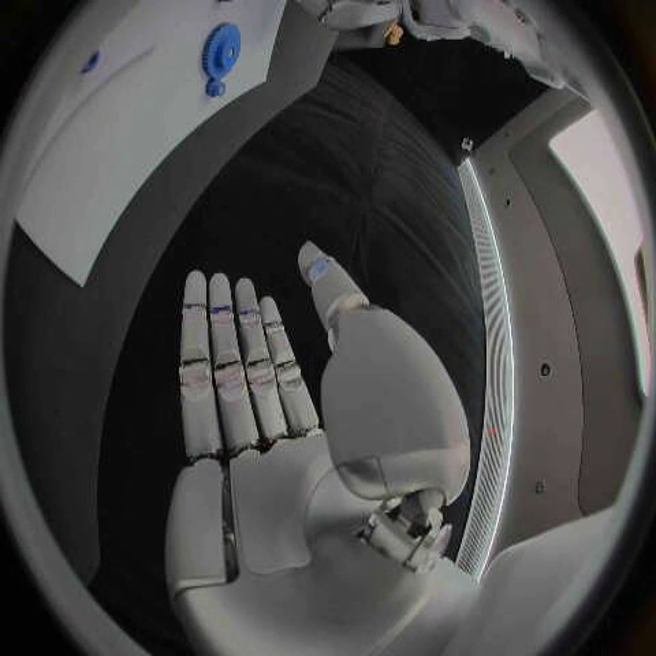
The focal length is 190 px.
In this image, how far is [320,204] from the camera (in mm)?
723

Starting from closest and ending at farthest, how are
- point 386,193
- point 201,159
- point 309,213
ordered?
point 201,159, point 309,213, point 386,193

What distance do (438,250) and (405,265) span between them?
0.409 meters

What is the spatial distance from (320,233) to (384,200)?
19.56 inches

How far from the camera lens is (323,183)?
75.1 centimetres

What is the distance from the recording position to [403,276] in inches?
33.05

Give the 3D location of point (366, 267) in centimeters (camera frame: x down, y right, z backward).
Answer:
(-20.7, 18.9, -75.8)

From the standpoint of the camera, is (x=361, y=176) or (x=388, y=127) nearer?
(x=361, y=176)

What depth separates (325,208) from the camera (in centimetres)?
73.0

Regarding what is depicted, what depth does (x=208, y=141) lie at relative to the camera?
19.4 centimetres

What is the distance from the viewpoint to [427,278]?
91.8 cm

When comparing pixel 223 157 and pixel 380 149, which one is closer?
pixel 223 157

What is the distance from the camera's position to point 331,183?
2.530 feet

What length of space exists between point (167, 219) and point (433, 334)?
1.054 m

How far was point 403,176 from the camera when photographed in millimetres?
1066

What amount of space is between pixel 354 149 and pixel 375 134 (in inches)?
15.61

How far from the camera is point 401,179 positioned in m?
1.042

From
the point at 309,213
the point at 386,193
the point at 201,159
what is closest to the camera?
the point at 201,159

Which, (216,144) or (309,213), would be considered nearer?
(216,144)

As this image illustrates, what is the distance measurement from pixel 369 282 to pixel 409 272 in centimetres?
28.1

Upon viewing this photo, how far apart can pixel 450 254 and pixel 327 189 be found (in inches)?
37.90

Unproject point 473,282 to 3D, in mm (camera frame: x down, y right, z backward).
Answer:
(-300, 1240, -1197)

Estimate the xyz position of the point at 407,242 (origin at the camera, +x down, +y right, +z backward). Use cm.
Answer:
(-37.5, 46.9, -90.9)
